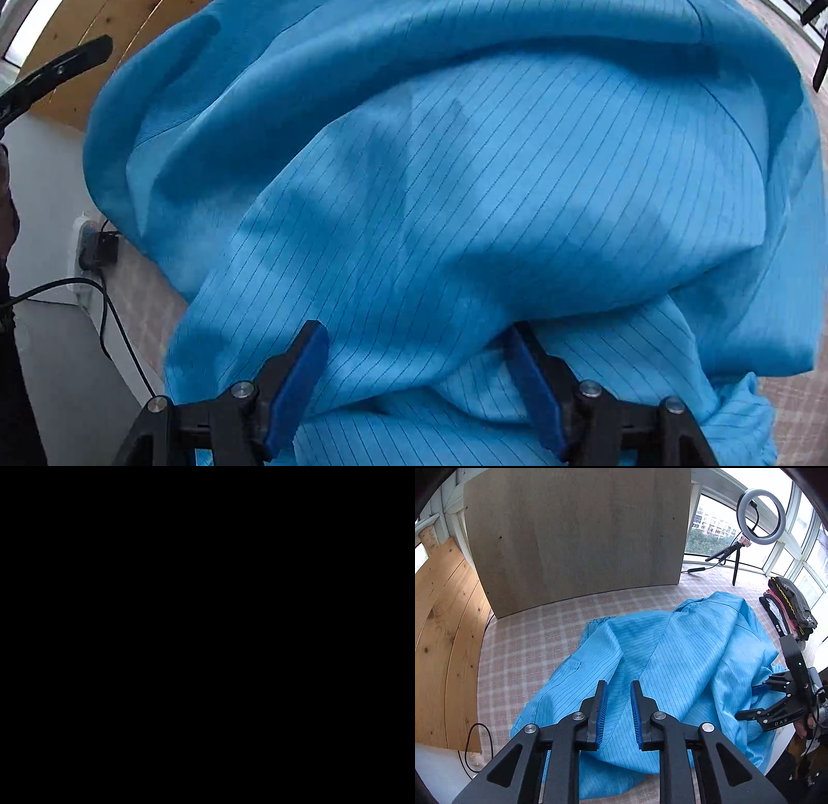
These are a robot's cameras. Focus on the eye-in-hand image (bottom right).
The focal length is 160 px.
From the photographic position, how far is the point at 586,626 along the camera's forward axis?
0.326 m

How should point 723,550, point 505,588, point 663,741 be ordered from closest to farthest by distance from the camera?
point 663,741 < point 505,588 < point 723,550

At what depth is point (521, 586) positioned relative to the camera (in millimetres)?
306

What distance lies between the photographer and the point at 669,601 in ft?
1.307

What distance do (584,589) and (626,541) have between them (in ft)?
0.510

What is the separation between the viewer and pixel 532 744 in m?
0.053

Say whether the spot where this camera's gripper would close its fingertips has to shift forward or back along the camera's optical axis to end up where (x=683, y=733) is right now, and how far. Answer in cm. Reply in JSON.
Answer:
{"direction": "back", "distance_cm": 6.4}

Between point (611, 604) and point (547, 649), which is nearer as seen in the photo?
point (547, 649)

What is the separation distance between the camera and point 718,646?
0.212 m

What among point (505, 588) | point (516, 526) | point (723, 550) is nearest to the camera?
point (516, 526)

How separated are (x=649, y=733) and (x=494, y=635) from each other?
0.411 meters

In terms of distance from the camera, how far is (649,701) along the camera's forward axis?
0.094 metres

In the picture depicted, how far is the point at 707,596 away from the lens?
431mm

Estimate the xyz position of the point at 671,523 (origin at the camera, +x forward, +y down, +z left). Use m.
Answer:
(0.298, -0.296, -0.129)

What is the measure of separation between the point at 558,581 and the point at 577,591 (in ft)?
0.192

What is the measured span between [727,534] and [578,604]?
2.274 ft

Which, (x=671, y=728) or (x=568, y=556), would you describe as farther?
(x=568, y=556)

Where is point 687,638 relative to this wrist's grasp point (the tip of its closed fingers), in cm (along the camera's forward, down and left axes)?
(10.3, -4.1, -10.7)

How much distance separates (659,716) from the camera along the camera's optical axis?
7.7cm

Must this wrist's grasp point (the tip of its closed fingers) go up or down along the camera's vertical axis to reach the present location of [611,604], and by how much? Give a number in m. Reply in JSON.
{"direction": "up", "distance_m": 0.127}

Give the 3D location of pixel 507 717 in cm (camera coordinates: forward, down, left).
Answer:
(21.7, 14.0, 21.0)

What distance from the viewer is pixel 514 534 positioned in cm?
21.7

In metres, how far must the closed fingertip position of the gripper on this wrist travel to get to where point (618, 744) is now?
0.081

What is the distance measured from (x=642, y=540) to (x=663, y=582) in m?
0.149

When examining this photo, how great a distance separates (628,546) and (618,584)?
103 millimetres

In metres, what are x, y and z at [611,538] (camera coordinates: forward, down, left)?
(0.300, -0.230, 0.018)

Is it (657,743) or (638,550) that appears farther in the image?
(638,550)
